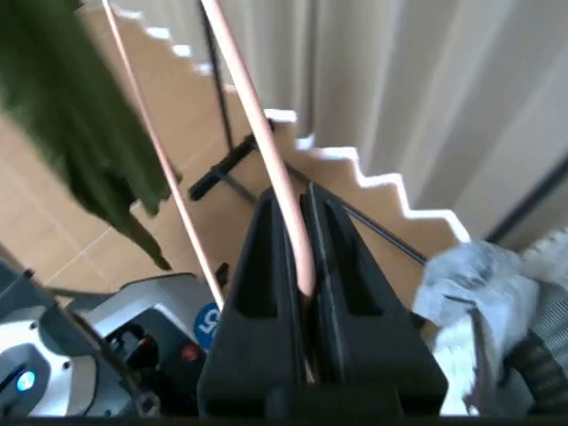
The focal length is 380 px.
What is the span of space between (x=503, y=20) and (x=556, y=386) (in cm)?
69.1

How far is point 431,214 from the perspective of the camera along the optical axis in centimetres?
110.6

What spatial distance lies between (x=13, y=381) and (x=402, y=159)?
0.991m

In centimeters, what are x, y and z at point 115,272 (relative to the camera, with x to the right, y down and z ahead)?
(-48.6, 17.2, 108.6)

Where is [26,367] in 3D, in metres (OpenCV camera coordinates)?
(-0.259, 0.156, 0.373)

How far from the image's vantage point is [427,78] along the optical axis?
821mm

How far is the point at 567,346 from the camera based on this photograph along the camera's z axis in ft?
2.502

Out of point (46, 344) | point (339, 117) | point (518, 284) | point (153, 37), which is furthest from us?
point (153, 37)

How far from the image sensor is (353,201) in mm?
1139

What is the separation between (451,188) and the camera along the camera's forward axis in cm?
106.0

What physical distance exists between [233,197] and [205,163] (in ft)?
0.531

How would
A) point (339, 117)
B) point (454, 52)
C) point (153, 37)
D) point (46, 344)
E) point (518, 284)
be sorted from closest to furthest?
point (46, 344) → point (518, 284) → point (454, 52) → point (339, 117) → point (153, 37)

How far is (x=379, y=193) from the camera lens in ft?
3.747

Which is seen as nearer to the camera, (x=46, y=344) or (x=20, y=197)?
(x=46, y=344)

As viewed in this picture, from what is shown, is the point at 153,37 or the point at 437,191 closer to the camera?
the point at 437,191

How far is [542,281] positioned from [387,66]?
545 mm

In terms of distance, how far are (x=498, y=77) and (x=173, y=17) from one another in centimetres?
95.7

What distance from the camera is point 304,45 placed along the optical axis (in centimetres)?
97.5

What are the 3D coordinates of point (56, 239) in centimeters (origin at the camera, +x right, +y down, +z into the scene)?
(-69.8, 8.2, 114.4)

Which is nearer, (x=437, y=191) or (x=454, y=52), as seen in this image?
(x=454, y=52)

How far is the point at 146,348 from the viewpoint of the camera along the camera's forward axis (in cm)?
77.2

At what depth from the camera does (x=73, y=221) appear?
1166mm

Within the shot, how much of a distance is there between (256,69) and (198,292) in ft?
2.136
